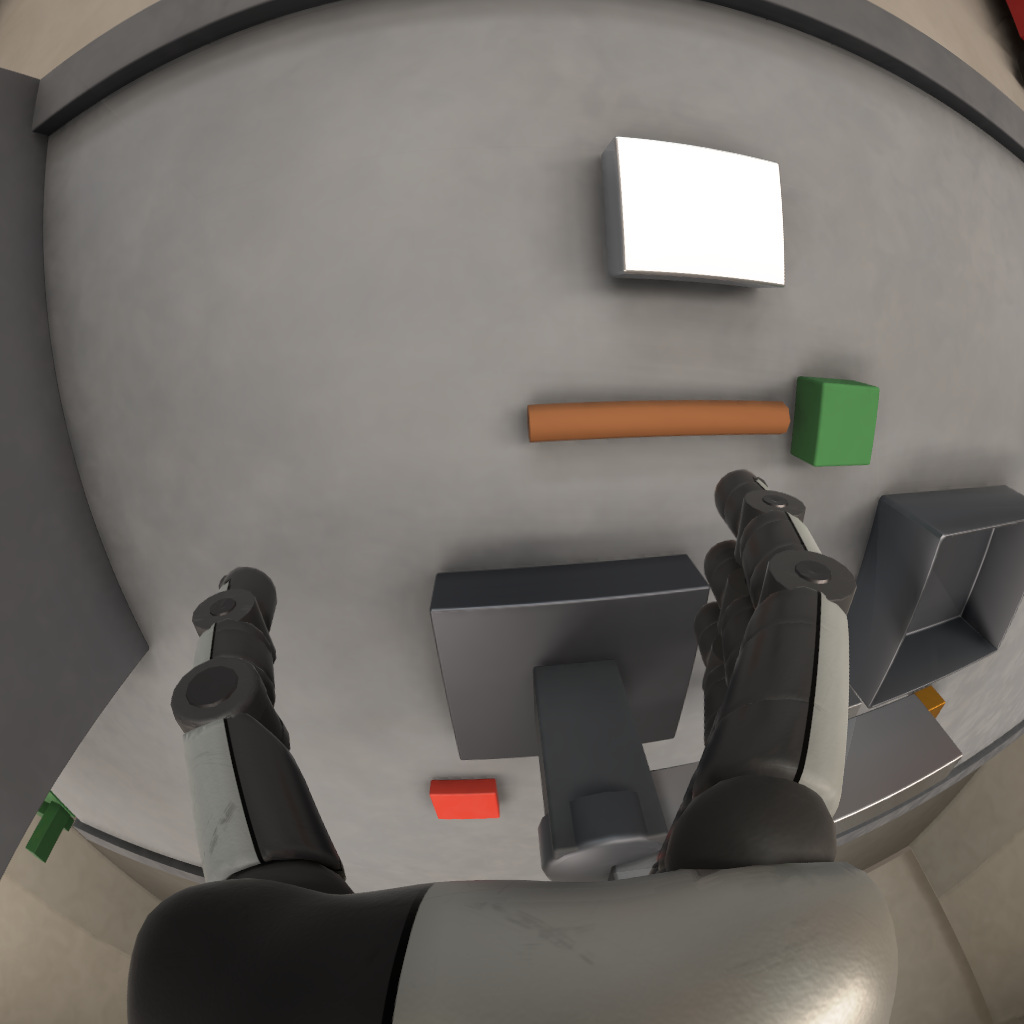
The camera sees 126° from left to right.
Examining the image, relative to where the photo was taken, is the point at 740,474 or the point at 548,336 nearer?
the point at 740,474

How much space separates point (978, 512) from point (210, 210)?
1.836 ft

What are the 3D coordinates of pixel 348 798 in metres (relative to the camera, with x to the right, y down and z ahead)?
(-0.166, 0.290, 0.390)

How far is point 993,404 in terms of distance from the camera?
24.4cm

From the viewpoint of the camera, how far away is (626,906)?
0.027 m

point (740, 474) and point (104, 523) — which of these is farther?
point (104, 523)

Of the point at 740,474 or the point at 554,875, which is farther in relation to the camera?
the point at 554,875

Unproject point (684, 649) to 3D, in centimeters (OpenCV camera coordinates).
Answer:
(10.7, 8.5, 26.7)

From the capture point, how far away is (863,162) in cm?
17.7

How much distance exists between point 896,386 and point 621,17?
0.295 m

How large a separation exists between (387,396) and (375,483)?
51 mm

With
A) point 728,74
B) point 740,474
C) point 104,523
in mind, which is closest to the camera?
point 740,474

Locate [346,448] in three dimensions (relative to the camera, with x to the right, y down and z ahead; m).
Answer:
(-0.092, -0.035, 0.247)

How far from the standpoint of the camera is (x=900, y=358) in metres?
0.232

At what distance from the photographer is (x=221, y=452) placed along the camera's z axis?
24.3 cm

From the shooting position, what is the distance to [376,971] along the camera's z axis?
20mm

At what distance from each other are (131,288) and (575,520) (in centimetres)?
31.6

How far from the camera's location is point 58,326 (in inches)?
7.68

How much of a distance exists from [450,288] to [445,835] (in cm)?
51.5

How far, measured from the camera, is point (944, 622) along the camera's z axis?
33.7 cm

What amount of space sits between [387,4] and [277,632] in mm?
412

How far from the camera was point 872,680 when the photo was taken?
0.899 feet

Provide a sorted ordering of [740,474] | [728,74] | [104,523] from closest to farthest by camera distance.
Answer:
[740,474] < [728,74] < [104,523]
